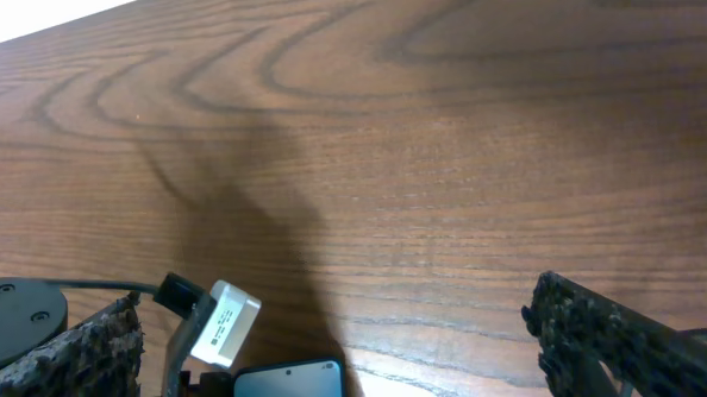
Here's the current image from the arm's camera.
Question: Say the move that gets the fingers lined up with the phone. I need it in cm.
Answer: 0.8 left, 15.8 down

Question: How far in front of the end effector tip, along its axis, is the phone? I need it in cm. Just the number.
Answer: 10.9

